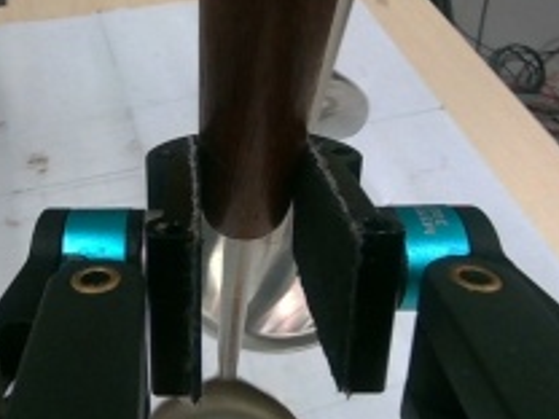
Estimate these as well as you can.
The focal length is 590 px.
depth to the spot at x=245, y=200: 9 cm
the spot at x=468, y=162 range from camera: 48 cm
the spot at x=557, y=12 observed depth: 179 cm
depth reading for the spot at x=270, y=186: 9 cm
